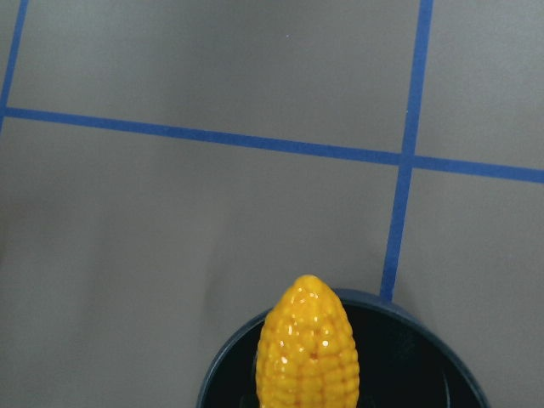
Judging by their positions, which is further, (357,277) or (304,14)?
(304,14)

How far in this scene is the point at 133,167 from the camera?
0.361 m

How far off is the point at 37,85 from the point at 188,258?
237 millimetres

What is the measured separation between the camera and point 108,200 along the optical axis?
0.364 meters

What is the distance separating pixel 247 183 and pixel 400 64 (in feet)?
0.519

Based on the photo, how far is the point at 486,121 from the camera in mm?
299

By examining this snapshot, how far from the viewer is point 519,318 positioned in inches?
11.15

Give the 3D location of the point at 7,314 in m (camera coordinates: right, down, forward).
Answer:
(-0.256, 0.108, 0.376)

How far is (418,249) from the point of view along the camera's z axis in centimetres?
30.2

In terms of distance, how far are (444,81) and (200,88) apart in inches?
8.11

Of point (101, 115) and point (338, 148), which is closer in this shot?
point (338, 148)

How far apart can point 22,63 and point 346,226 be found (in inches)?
14.28

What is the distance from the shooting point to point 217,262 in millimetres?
336

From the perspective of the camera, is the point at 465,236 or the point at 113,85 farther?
the point at 113,85

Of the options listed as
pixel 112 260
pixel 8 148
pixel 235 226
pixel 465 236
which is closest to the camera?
pixel 465 236

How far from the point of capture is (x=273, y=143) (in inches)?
13.17

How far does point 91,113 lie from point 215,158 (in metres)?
0.136

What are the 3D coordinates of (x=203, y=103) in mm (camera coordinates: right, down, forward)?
(-61, -89, 352)

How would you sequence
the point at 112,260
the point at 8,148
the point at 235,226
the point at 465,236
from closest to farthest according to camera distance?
the point at 465,236 → the point at 235,226 → the point at 112,260 → the point at 8,148

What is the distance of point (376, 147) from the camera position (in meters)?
0.315

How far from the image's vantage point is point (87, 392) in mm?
352

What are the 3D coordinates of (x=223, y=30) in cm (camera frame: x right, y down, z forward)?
(-4.4, -15.6, 35.3)

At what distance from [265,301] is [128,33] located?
11.07 inches
